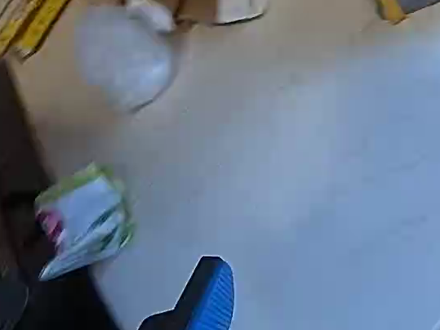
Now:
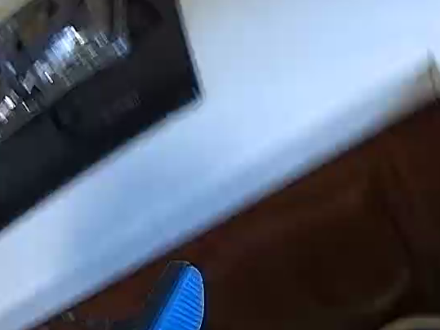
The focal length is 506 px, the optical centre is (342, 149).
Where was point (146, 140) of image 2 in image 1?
out of view
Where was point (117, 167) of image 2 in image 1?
out of view
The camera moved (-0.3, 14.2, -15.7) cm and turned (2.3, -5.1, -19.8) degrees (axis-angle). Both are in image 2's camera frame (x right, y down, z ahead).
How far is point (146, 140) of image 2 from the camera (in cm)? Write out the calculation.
Same point in image 1: out of view, so can't triangulate
Estimated depth ≈ 39.3 cm
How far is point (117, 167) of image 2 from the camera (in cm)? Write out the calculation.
Same point in image 1: out of view, so can't triangulate
Estimated depth ≈ 38.8 cm
